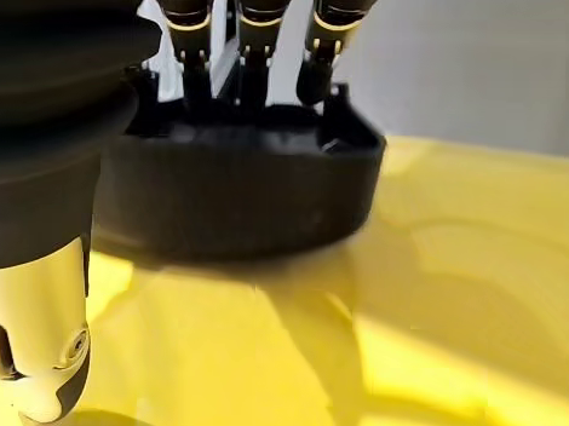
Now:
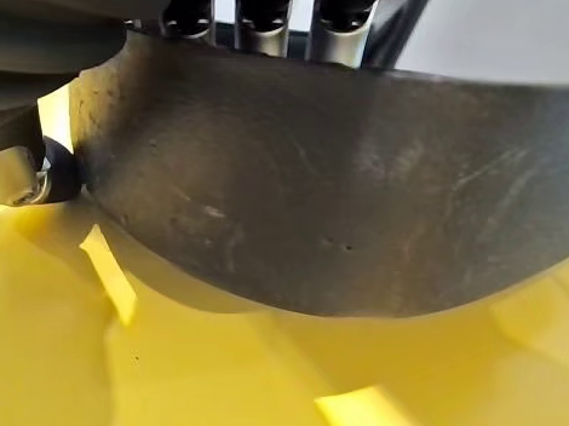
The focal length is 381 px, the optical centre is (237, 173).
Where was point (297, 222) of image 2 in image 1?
[202, 209]
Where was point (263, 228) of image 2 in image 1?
[185, 221]
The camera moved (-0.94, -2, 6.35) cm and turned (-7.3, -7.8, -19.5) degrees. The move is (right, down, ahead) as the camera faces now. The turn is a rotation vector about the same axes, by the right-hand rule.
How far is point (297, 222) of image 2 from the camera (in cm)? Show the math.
Match in image 1: (202, 209)
Lens distortion: small
With the camera's turn undone = (202, 209) rotated by (7.3, 7.8, 19.5) degrees = (251, 156)
Shift in y = 156 − 222 = -66 px
Pixels from centre = 156 − 173 = -17 px
Depth = (focal length × move down − pixels from centre × move ahead) ÷ shift = (381 × (-2) − (-17) × 6.35) ÷ (-66) = (-762 − (-107.95)) ÷ (-66) = -654.05 ÷ (-66) = 9.9 cm
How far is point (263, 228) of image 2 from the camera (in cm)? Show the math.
Match in image 1: (185, 221)
Lens distortion: small
With the camera's turn undone = (185, 221) rotated by (7.3, 7.8, 19.5) degrees = (232, 162)
Shift in y = 162 − 228 = -66 px
Pixels from centre = 162 − 173 = -11 px
Depth = (focal length × move down − pixels from centre × move ahead) ÷ shift = (381 × (-2) − (-11) × 6.35) ÷ (-66) = (-762 − (-69.85)) ÷ (-66) = -692.15 ÷ (-66) = 10.5 cm
